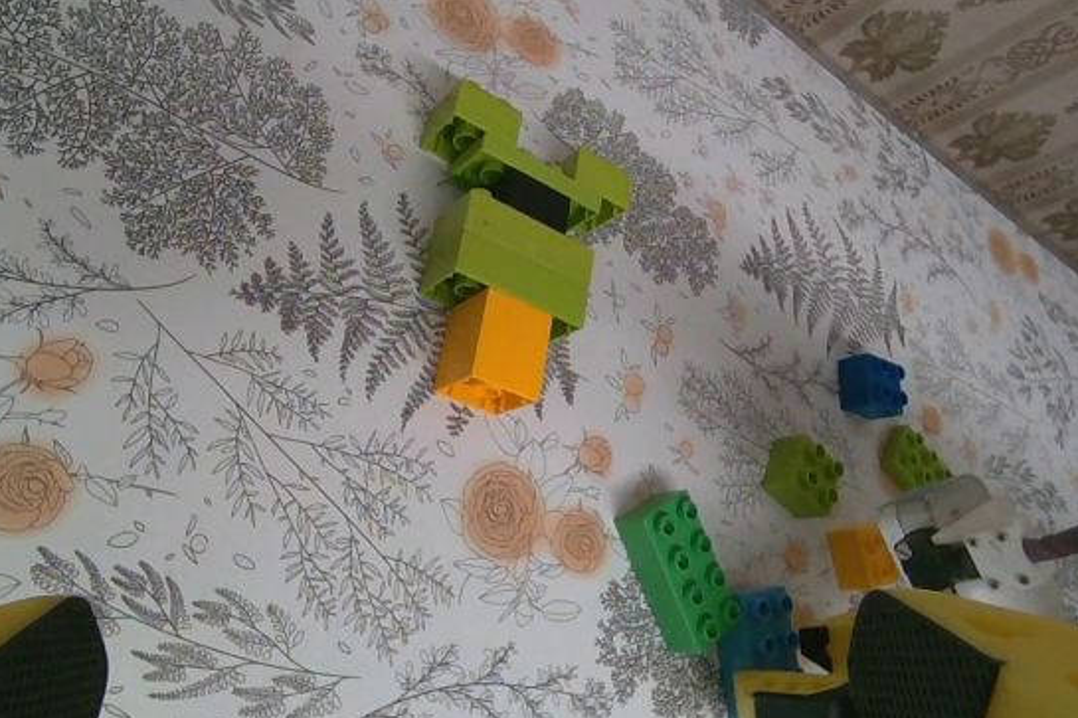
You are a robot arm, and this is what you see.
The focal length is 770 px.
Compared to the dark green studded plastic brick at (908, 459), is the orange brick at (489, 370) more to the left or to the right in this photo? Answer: left
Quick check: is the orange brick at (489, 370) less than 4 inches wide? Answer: yes
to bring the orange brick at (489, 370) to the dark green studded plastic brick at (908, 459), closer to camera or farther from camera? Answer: farther
